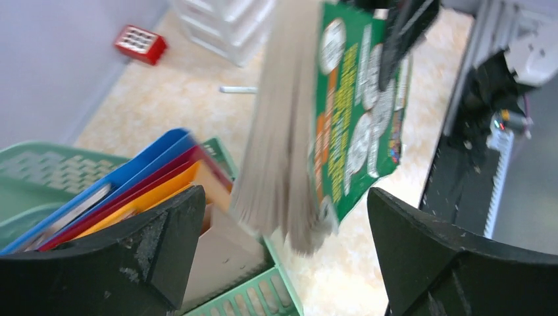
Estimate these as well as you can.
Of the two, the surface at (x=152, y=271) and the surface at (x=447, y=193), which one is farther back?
surface at (x=447, y=193)
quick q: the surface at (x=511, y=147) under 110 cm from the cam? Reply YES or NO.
YES
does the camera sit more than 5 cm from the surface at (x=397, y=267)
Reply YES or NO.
YES
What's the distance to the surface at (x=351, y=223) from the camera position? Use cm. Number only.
53.3
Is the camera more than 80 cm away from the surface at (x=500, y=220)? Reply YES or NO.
NO
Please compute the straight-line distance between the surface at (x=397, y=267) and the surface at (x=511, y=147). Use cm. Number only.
61.3
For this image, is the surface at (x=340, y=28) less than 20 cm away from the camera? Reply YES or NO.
YES
